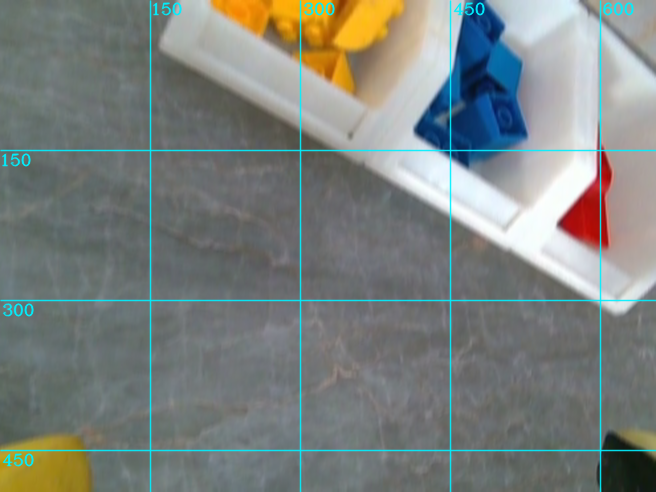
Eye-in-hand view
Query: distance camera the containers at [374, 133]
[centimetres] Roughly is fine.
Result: Looks like 28 cm.
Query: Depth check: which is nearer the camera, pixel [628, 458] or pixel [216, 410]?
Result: Pixel [628, 458] is closest.
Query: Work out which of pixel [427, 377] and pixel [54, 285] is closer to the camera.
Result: The nearer one is pixel [54, 285].
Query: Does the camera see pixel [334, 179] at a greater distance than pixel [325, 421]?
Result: yes
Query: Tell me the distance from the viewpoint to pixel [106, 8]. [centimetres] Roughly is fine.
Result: Around 27 cm.
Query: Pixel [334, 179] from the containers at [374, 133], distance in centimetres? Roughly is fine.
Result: About 4 cm, straight-line.
